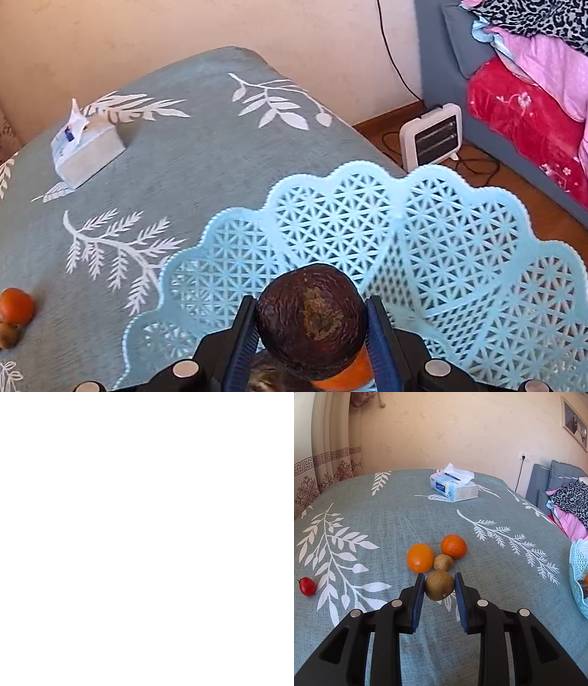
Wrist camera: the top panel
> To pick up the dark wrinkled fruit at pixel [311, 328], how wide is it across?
approximately 1.5 inches
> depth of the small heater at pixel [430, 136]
approximately 47.6 inches
